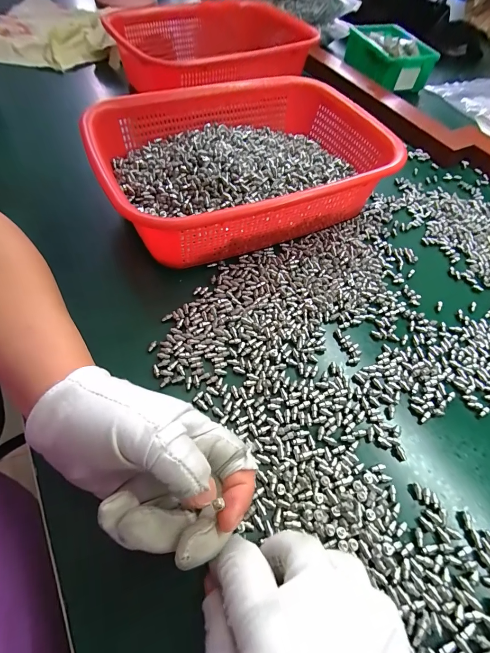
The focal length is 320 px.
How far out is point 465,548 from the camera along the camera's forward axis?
19.6 centimetres

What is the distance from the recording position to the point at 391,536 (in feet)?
0.643

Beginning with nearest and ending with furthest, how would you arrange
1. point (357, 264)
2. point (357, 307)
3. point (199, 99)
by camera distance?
point (357, 307)
point (357, 264)
point (199, 99)

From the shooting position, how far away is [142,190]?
309mm

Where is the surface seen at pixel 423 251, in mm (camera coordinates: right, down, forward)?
(194, -81, 345)

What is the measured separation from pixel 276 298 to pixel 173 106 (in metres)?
0.251

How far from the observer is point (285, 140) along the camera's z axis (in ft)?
1.286

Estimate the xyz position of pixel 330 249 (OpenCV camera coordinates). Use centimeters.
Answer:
(8.6, -7.8, 32.2)

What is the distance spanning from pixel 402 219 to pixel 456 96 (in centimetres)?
37.7

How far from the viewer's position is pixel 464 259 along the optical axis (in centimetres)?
33.8

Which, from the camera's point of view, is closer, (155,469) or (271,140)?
(155,469)

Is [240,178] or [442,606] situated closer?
[442,606]

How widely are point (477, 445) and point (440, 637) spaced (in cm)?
12.1

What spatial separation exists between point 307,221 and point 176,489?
0.262 meters

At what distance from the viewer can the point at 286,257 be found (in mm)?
319

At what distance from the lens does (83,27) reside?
571mm

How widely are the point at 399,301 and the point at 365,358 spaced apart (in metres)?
0.077

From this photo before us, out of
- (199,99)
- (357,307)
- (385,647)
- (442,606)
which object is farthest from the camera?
(199,99)

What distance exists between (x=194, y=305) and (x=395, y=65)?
0.542 metres

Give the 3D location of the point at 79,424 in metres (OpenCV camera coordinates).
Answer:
(-0.080, 0.047, 0.153)

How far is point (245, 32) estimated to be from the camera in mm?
648

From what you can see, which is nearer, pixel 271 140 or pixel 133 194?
pixel 133 194

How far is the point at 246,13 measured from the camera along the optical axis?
0.605m
